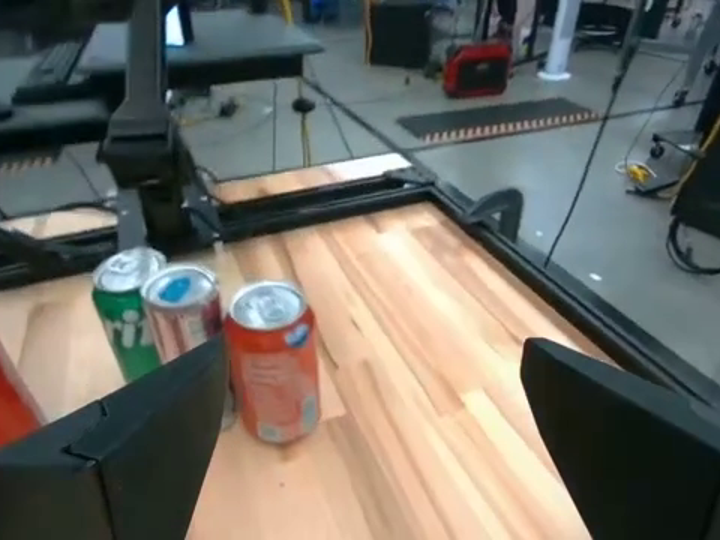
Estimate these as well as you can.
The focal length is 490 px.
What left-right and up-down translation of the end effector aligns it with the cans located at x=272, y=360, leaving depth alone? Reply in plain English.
Slide 5.3cm to the left and 11.3cm down.
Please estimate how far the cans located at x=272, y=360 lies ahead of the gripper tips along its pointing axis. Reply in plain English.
Still 18.7cm.
